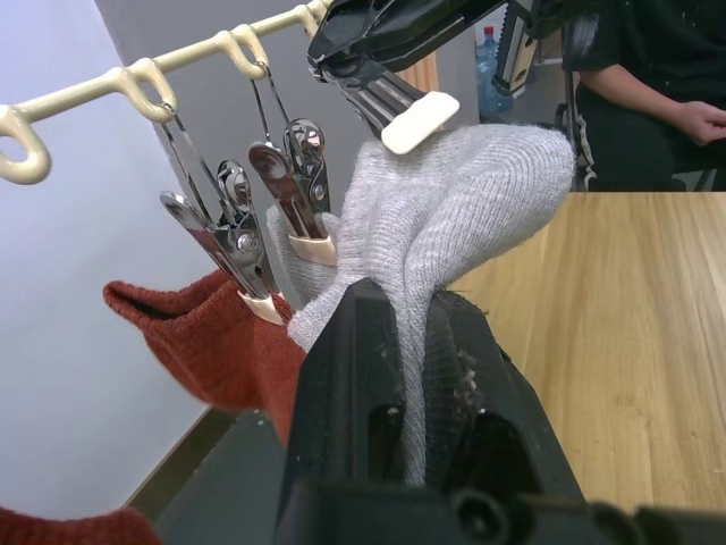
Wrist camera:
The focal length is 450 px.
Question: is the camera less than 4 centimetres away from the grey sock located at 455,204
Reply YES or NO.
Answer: NO

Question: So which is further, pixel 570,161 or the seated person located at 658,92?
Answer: The seated person located at 658,92 sits farther back.

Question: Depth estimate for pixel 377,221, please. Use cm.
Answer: Looks like 10.1 centimetres.

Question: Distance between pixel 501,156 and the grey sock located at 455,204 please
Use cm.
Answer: Close to 2.1 centimetres.

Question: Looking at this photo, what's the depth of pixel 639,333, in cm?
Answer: The camera is 34.8 centimetres from pixel 639,333.

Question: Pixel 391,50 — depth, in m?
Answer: 0.131 metres from the camera.

